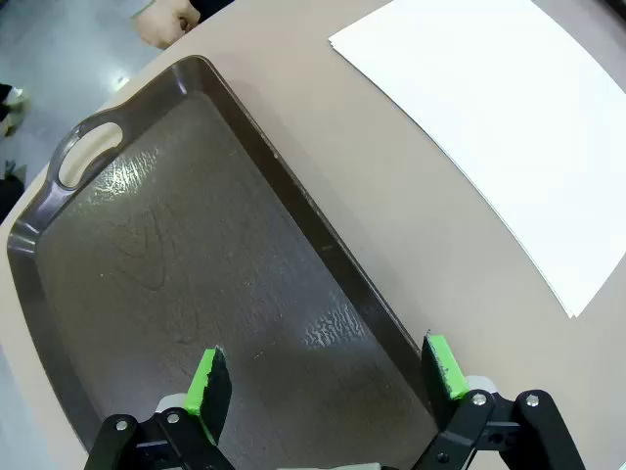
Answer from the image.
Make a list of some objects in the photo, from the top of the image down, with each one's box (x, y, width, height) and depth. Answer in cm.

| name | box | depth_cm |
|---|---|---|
| white paper sheet | [331, 0, 295, 317] | 24.3 |
| dark brown tray | [8, 57, 426, 412] | 26.6 |

